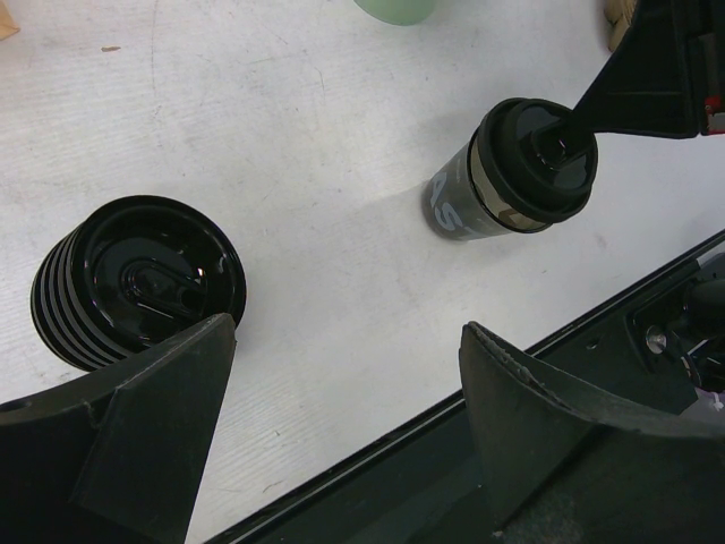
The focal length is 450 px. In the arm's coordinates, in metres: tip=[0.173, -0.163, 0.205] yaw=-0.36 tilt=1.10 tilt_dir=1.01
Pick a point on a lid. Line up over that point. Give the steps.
Lid: at (154, 269)
Where the gripper would land: (258, 342)
Error right in the picture ≈ -0.068 m
Error up in the picture ≈ 0.034 m
Picture right, in the arm's axes = (cos(yaw), sin(yaw)) = (cos(-0.36), sin(-0.36)) = (0.936, -0.352)
Picture up, in the arm's axes = (-sin(yaw), cos(yaw)) = (0.352, 0.936)
Move = error right * picture right + error up * picture up = -0.068 * (0.936, -0.352) + 0.034 * (0.352, 0.936) = (-0.052, 0.056) m
Target = tip + move = (0.173, -0.163) + (-0.052, 0.056) = (0.121, -0.107) m
Distance to move = sqrt((-0.052)^2 + 0.056^2) = 0.076 m
Lined up to begin with (within 0.02 m)? 0.076 >= 0.02, so no
